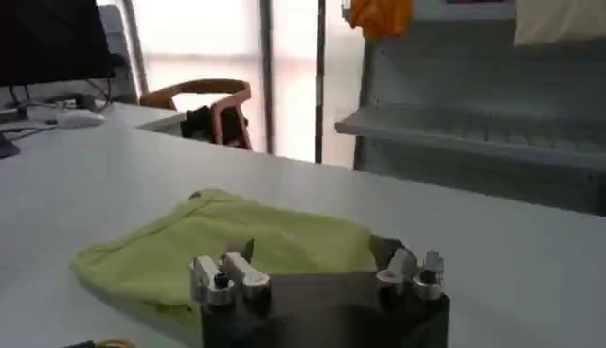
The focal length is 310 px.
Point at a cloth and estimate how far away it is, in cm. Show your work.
Location: (382, 16)
Endpoints: (349, 20), (411, 20)
Size in the image = 411 − 349 = 62 px
True size ≈ 18.6 cm
Distance from the camera = focal length × true size / size in the image = 310 × 18.6 / 62 = 93.0 cm
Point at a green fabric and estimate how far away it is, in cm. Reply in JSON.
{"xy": [133, 268], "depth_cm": 31.9}
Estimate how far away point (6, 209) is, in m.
0.44
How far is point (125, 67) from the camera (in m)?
2.44
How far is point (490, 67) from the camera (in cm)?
116.3
